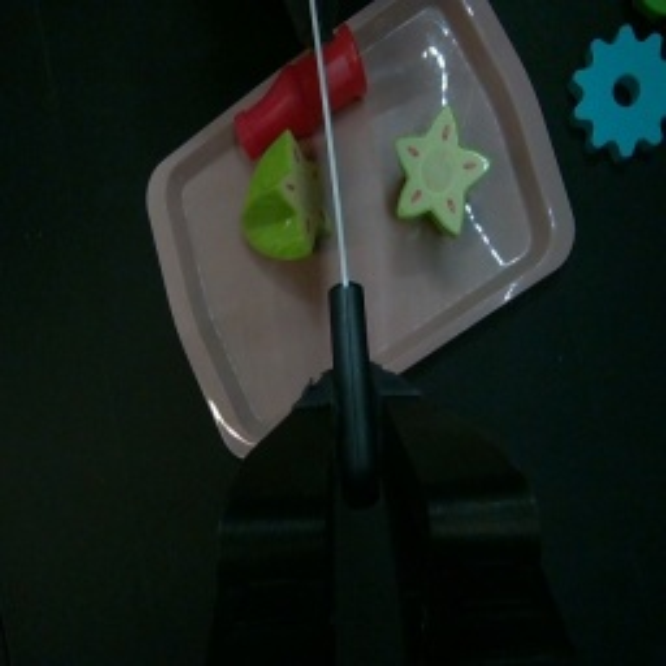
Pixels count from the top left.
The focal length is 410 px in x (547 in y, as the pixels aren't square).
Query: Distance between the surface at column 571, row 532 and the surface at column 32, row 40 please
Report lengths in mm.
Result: 423 millimeters.
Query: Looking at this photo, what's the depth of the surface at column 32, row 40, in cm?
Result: 28.6 centimeters.
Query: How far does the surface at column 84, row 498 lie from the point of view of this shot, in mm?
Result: 258 millimeters.
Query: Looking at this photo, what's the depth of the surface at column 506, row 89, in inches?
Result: 9.2 inches.
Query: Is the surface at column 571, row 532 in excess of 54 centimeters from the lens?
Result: Nope.
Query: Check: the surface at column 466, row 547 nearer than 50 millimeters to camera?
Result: Nope.
